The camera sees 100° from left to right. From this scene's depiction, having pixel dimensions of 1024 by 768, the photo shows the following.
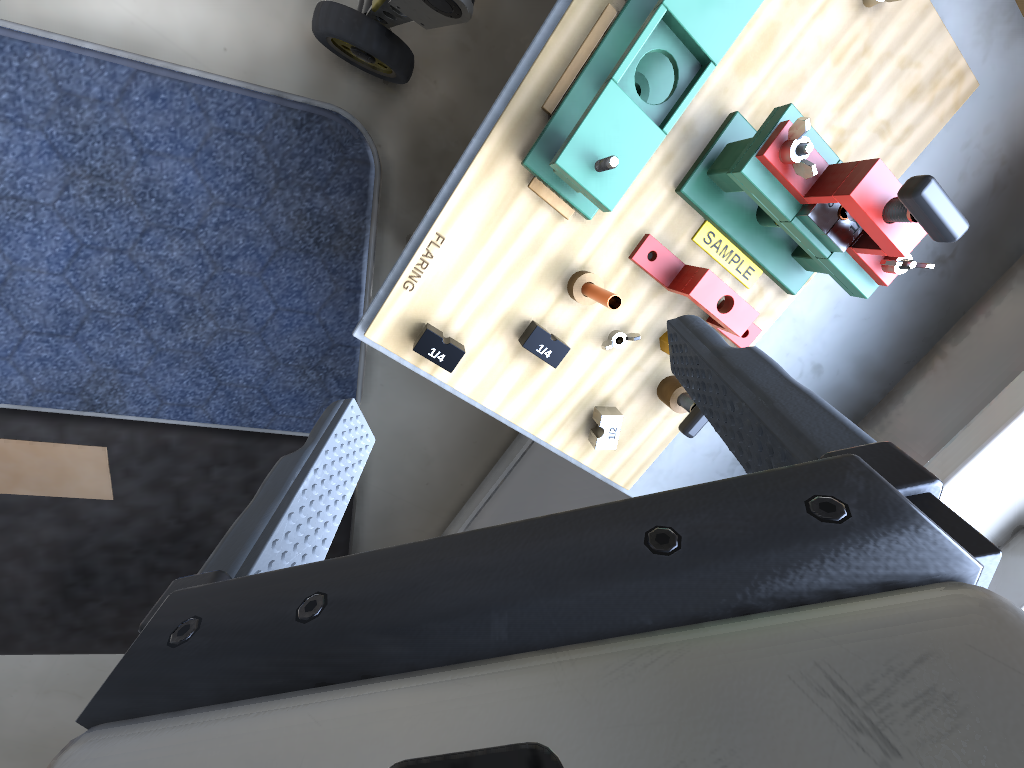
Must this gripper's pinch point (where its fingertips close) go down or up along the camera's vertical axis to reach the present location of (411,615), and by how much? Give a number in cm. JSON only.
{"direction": "down", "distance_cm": 3.1}

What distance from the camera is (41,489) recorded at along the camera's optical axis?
112.0cm

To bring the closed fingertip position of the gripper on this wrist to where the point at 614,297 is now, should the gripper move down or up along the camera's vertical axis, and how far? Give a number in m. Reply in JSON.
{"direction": "up", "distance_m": 0.073}

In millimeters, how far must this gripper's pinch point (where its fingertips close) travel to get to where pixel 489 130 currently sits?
315

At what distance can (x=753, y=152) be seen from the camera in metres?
0.32

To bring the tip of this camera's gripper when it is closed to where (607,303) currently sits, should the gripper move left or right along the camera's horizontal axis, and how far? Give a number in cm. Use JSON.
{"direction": "right", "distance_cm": 7.8}

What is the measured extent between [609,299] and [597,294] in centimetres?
1.2

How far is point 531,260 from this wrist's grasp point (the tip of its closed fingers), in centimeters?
28.4

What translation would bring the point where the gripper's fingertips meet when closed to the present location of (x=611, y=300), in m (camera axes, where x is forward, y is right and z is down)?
(0.215, 0.086, -0.072)

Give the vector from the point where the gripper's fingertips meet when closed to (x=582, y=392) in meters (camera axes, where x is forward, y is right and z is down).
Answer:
(0.319, 0.078, 0.009)

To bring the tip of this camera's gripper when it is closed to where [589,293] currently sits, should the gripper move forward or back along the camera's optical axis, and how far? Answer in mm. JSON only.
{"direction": "forward", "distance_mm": 236}

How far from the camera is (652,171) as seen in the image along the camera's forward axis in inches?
15.69

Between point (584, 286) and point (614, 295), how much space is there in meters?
0.06

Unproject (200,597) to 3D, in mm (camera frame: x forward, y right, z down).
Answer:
(69, -50, 35)

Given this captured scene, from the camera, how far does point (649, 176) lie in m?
0.40

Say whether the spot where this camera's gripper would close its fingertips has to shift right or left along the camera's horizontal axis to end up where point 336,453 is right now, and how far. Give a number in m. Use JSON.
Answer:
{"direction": "left", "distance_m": 0.054}

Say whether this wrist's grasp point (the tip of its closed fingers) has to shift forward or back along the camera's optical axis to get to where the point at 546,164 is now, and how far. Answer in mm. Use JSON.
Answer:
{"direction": "forward", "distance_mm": 218}

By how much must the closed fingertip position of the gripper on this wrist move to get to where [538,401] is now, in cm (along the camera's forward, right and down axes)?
(31.4, 2.9, 1.9)

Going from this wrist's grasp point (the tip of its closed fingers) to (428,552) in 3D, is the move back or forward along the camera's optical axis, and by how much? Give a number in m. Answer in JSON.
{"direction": "back", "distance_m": 0.088}
